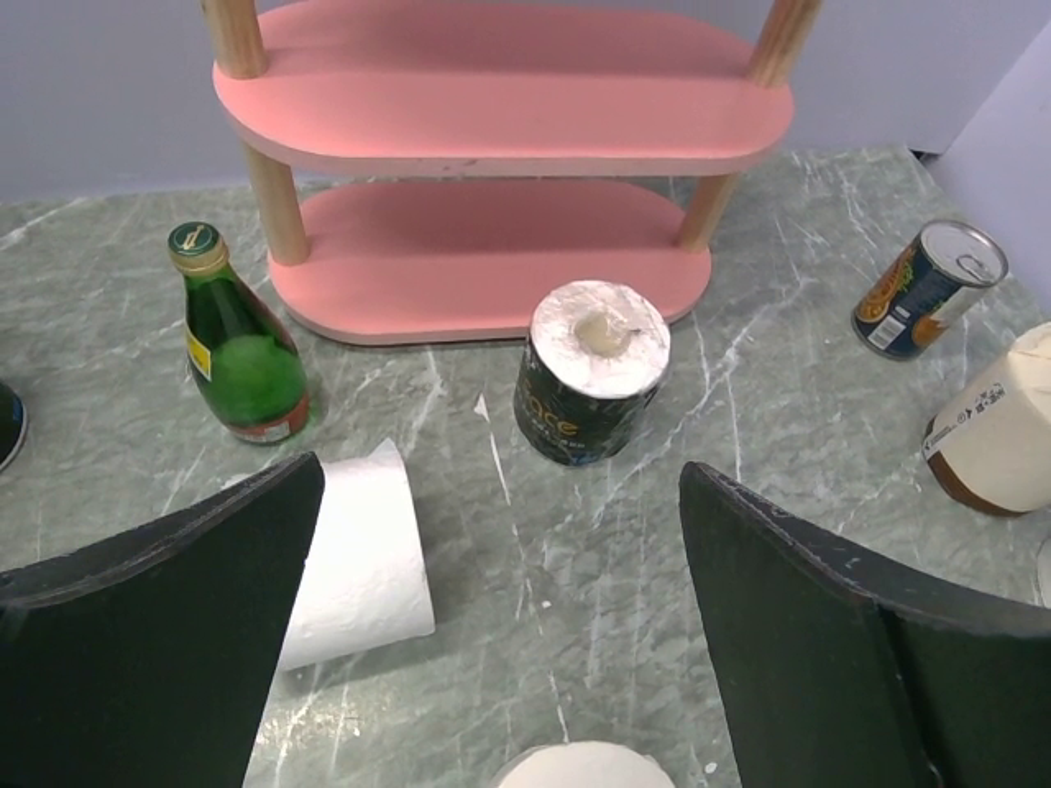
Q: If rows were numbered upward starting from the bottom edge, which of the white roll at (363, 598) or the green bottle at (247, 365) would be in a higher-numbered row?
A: The green bottle.
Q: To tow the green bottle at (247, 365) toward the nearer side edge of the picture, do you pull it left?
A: Yes.
